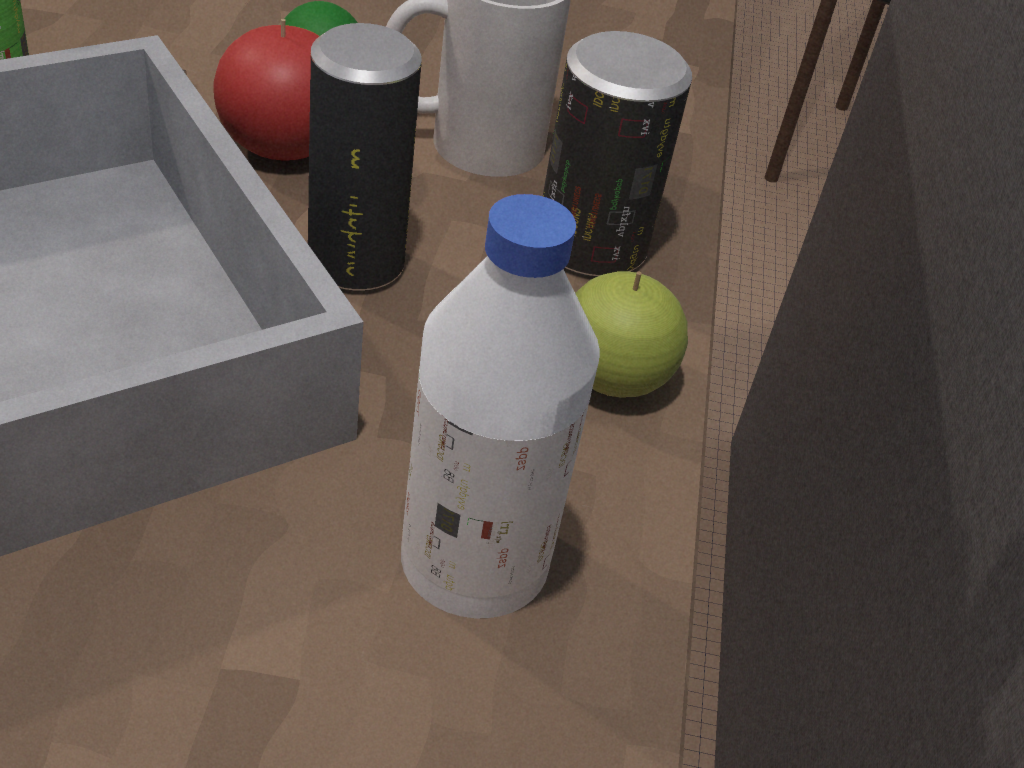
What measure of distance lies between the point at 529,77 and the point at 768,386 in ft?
3.547

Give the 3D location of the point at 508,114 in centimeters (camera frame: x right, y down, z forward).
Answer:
(-0.2, -16.0, 73.4)

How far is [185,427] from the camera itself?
0.526 metres

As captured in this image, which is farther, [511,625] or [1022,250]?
[1022,250]

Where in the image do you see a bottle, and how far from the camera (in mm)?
[498,418], 443 mm

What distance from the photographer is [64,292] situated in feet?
2.086

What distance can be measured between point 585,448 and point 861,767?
1.638ft

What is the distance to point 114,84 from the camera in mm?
682

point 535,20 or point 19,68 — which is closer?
point 19,68

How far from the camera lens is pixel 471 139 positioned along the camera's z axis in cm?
74.8

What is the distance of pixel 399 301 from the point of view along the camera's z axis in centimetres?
66.8

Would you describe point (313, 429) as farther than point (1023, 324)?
No

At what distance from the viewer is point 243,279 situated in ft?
2.092

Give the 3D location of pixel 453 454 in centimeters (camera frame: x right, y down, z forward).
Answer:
(-2.2, 2.6, 46.4)

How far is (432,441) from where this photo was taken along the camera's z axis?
0.469m

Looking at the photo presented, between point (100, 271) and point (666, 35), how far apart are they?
0.474 meters

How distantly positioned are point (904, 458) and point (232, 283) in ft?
1.973

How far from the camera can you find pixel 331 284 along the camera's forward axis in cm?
55.6
